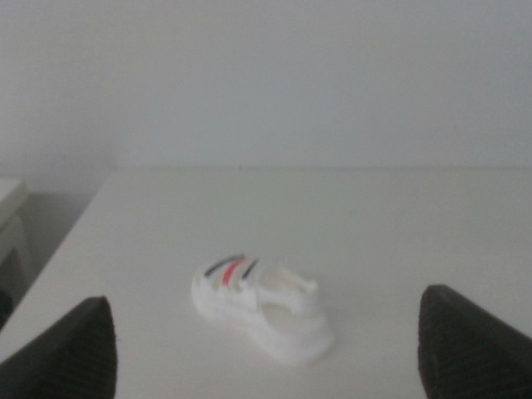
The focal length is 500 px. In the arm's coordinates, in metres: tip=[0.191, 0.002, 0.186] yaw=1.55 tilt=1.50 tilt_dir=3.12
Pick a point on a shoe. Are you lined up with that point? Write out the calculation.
Shoe: at (263, 308)
Going straight down, the gripper lands: below the image
Error right in the image: about 0.000 m
Error up in the image: about 0.197 m
Image right, in the arm's axes = (cos(yaw), sin(yaw)) = (cos(1.55), sin(1.55)) = (0.021, 1.000)
Image up, in the arm's axes = (-sin(yaw), cos(yaw)) = (-1.000, 0.021)
Move = error right * image right + error up * image up = 0.000 * (0.021, 1.000) + 0.197 * (-1.000, 0.021) = (-0.197, 0.004) m
Goal = tip + move = (0.191, 0.002) + (-0.197, 0.004) = (-0.006, 0.006) m
Distance to move = sqrt((-0.197)^2 + 0.004^2) = 0.197 m
Lined up (within 0.02 m)? 0.197 >= 0.02, so no
